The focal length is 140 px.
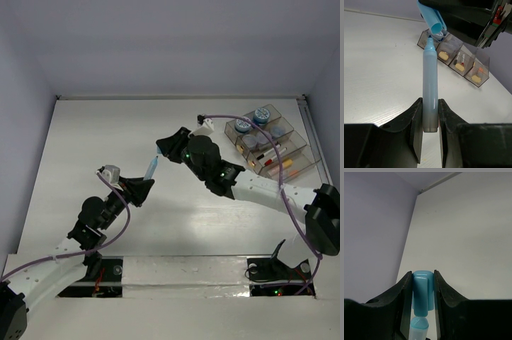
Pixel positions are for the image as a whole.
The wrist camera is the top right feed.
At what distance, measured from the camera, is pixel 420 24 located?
72.1 centimetres

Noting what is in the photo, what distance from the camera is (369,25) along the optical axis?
0.515 m

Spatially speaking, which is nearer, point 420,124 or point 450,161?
point 450,161

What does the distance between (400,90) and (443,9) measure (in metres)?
0.269

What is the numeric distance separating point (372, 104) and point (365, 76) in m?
0.084

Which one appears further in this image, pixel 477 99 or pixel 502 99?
pixel 502 99

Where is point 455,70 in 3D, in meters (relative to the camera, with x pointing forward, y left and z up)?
(0.562, -0.114, 0.054)

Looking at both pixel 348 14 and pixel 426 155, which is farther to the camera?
pixel 348 14

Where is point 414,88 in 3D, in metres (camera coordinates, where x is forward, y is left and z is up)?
(0.407, 0.039, -0.013)

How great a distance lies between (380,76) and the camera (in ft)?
1.253

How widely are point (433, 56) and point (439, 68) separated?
0.402 m

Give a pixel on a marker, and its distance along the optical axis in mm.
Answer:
(430,87), 122 mm

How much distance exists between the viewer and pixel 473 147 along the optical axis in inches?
1.19

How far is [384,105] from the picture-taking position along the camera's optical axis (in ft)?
1.083

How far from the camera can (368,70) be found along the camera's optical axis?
377mm

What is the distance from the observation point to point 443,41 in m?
0.572

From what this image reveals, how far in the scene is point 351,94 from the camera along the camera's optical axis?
31.5 centimetres
